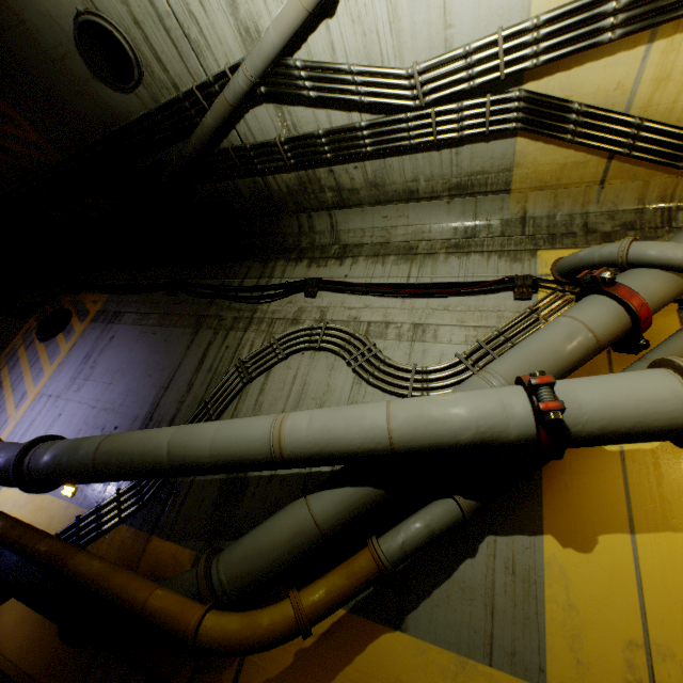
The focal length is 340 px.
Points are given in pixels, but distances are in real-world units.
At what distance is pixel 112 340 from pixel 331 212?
15.4 ft

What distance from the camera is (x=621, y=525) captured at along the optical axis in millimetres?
2896

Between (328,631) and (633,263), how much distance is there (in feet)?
14.8

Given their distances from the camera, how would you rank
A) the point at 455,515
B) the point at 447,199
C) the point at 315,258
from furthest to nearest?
the point at 315,258 → the point at 447,199 → the point at 455,515

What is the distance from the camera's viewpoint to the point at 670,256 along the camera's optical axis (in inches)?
121

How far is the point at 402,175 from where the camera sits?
4.95 meters

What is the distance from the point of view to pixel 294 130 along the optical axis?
4.79 metres

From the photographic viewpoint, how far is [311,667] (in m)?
3.01

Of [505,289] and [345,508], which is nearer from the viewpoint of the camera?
[345,508]

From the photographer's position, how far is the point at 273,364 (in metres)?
4.88

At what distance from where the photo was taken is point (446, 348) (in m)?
4.26

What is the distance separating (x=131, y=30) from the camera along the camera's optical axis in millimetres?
4215

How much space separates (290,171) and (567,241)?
4.12m

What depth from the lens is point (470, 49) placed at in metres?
3.44

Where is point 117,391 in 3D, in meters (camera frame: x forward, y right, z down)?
(5.64, -3.70, 0.82)

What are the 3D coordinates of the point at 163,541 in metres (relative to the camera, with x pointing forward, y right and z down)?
(4.03, -2.10, 2.36)

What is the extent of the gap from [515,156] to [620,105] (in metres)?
1.04

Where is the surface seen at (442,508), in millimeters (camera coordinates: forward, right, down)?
(2826, 835, 1382)

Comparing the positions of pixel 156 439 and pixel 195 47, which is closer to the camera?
pixel 156 439

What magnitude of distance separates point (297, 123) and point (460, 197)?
254 centimetres

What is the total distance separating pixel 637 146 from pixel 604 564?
4292mm

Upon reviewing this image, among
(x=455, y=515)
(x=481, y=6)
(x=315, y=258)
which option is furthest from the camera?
(x=315, y=258)

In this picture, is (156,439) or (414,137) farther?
(414,137)
